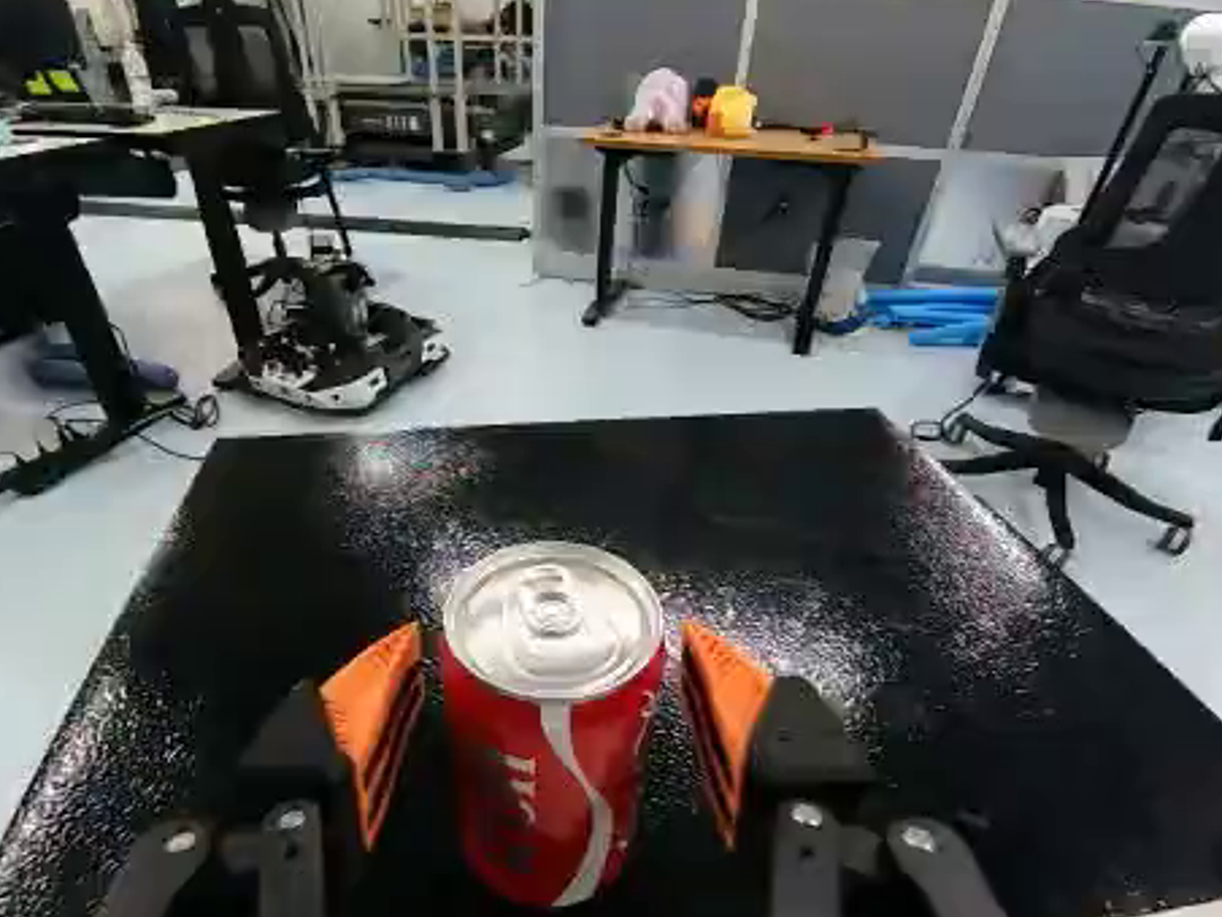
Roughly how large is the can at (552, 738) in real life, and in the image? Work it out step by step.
Real span ≈ 10.9 cm
Edges: (552, 542), (552, 904)
Span in pixels = 904 − 542 = 362 px
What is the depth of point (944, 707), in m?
0.27
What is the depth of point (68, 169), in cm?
136.9
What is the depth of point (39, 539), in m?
1.60
